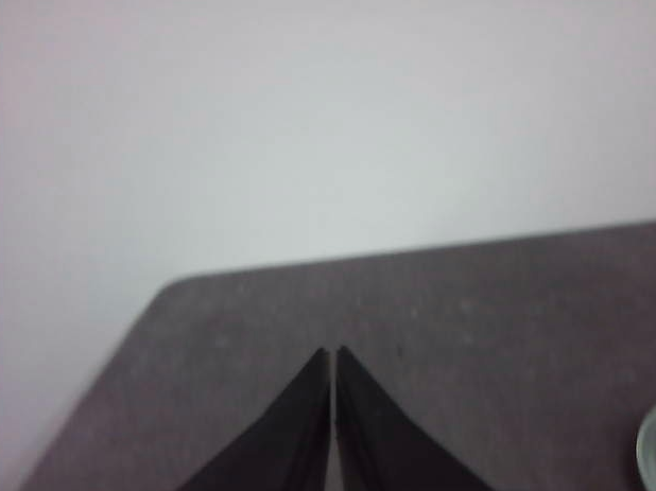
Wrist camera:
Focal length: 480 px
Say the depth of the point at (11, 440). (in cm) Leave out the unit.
86.7
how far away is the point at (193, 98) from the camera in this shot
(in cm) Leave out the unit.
68.2
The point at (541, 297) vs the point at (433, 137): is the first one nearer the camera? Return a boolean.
True
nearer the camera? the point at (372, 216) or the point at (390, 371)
point at (390, 371)
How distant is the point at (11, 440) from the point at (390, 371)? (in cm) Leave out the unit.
76.2
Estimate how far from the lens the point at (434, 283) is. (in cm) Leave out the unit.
66.8
